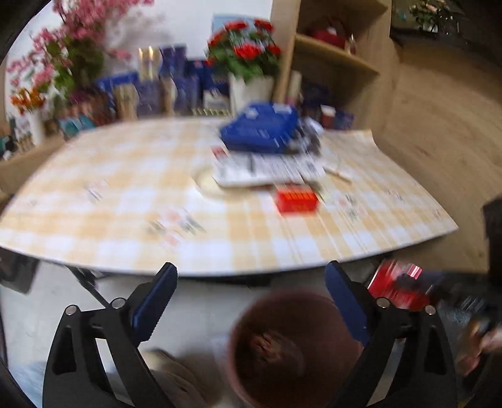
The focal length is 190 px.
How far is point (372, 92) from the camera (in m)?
0.604
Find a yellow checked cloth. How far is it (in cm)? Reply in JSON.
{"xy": [125, 201], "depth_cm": 24.2}
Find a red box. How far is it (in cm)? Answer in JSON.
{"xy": [296, 201], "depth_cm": 25.7}
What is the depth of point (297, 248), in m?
0.219
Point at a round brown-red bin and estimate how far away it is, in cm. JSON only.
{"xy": [241, 332], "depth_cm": 28.7}
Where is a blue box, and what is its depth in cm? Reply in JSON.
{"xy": [260, 128], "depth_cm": 35.7}
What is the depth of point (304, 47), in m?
0.556
